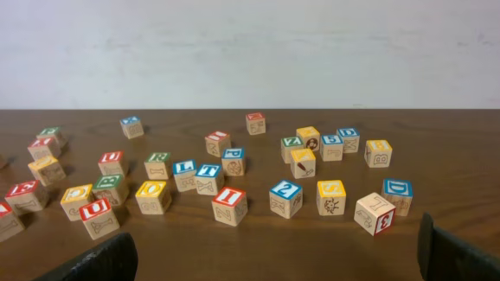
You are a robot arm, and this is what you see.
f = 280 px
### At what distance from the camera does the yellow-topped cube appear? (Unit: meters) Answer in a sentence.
The yellow-topped cube appears at a camera distance of 0.322 metres.

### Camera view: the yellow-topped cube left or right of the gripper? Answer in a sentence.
Measured against the claw, the yellow-topped cube lies right.

